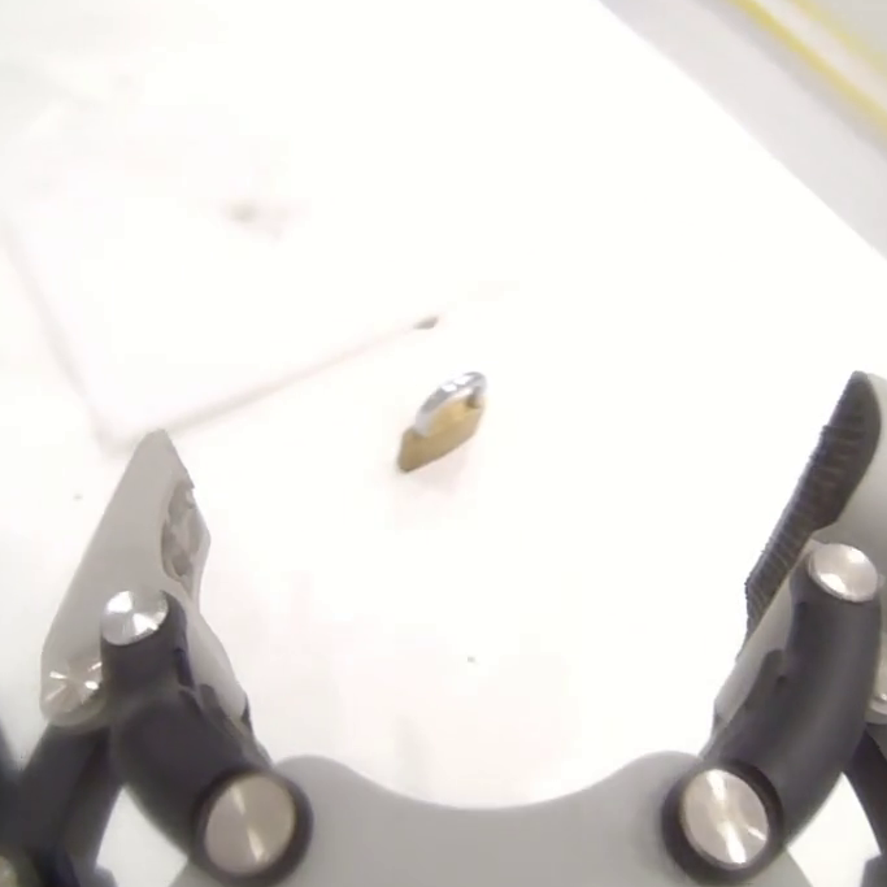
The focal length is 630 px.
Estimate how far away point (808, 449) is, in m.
0.370
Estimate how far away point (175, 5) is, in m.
0.433
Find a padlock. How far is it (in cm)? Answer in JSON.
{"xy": [440, 424], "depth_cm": 29.0}
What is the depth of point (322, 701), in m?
0.249
